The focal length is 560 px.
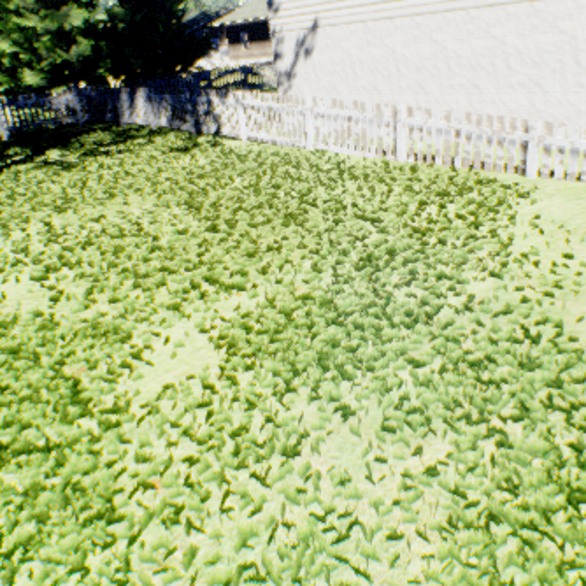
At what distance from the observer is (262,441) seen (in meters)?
3.94

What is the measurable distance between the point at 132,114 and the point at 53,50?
1128cm

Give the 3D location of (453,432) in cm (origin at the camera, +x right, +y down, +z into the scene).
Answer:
(106, 87, 378)

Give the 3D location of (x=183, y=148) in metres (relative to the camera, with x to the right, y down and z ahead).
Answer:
(-2.72, -3.69, 13.91)

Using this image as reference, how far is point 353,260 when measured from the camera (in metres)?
6.13

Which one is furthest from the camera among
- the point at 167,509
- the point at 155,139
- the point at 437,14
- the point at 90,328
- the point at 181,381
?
the point at 155,139

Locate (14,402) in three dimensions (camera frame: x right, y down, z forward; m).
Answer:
(-2.07, 0.77, 4.62)

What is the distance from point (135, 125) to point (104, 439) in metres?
17.2

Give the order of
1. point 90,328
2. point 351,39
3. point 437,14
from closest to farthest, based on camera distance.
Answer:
point 90,328, point 437,14, point 351,39

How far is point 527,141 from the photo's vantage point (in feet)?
26.4

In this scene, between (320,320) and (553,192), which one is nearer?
(320,320)

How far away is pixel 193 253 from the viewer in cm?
705

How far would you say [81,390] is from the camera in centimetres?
462

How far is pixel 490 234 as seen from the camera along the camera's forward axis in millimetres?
6182

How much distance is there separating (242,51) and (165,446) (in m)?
51.1

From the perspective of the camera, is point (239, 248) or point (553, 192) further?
point (553, 192)

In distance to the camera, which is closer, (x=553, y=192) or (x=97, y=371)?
(x=97, y=371)

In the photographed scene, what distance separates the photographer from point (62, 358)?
5.06m

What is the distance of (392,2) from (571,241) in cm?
732

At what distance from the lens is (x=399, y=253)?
609cm

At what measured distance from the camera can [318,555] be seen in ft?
10.5

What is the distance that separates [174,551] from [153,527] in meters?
0.23

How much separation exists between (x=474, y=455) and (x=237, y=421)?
5.22 feet
